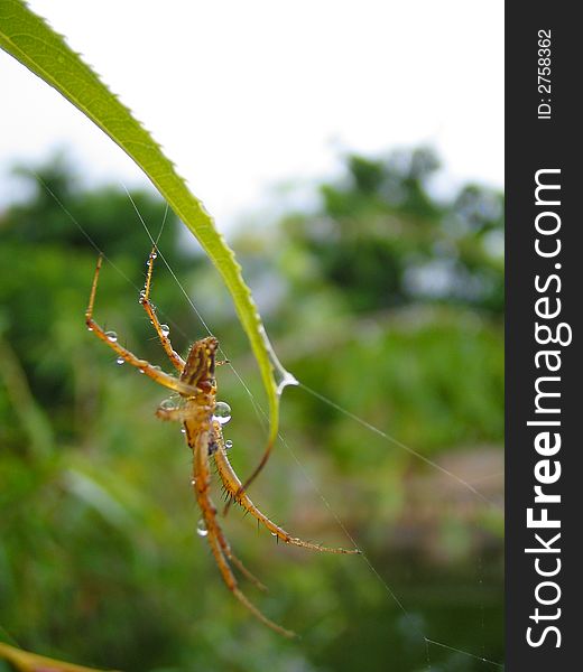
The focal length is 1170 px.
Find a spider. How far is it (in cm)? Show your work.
Location: (200, 436)
Edges: (102, 258), (290, 634)
Span in pixels = sqrt((290 - 102)^2 + (634 - 258)^2) = 420 px
Actual span ≈ 3.8 cm
Distance = focal length * actual span / span in pixels = 1170 * 3.8 / 420 = 10.6 cm
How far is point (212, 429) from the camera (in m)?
0.11
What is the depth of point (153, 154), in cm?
8.2
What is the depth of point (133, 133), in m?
0.08
